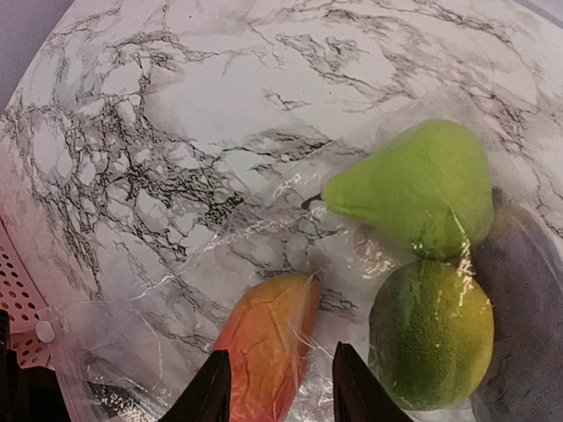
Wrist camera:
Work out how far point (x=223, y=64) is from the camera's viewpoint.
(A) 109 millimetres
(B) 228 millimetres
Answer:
B
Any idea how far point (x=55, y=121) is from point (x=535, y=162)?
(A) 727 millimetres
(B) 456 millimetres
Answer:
B
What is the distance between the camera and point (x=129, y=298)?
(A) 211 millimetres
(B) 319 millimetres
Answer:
A
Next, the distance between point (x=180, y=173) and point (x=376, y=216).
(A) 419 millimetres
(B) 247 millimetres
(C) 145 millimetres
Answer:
C
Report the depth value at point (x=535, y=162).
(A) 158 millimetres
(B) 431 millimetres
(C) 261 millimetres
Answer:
A
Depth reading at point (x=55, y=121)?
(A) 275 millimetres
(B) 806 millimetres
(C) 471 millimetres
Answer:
A
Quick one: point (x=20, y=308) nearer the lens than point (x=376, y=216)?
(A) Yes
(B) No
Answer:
B
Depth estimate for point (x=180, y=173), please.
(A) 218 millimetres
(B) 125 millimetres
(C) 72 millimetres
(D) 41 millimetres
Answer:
A
